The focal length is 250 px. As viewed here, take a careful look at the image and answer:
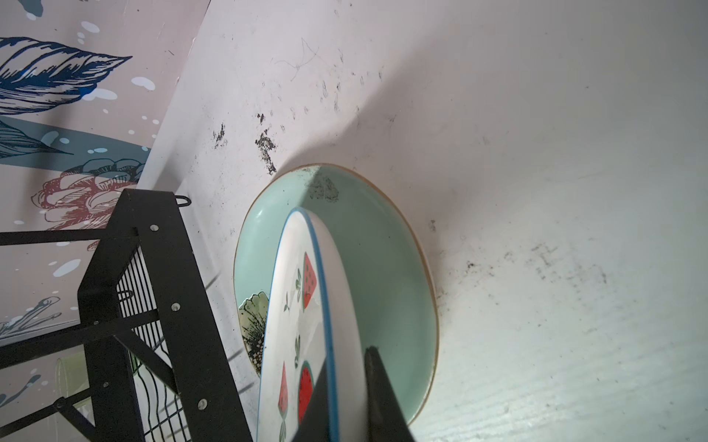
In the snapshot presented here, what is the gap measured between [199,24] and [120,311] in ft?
1.54

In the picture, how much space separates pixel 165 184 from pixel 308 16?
0.33 metres

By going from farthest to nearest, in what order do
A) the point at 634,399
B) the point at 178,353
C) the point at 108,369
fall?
the point at 108,369 > the point at 178,353 > the point at 634,399

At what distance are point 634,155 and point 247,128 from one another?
314mm

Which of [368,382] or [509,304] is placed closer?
[368,382]

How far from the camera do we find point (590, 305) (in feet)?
0.43

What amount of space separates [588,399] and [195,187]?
429mm

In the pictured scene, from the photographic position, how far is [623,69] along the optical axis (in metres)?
0.13

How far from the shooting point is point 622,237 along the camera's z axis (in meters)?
0.13

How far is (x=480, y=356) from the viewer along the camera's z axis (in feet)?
0.53

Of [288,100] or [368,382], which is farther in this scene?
[288,100]

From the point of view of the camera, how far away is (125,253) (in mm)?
403

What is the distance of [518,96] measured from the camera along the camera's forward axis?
0.15 metres

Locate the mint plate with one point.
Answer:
(382,268)

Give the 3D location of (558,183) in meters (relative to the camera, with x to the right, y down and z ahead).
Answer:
(0.115, -0.018, 0.139)

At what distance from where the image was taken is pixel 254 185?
27.9 centimetres

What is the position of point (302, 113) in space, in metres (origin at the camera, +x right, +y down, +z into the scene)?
(-0.049, -0.094, 0.240)

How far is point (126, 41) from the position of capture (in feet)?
1.12
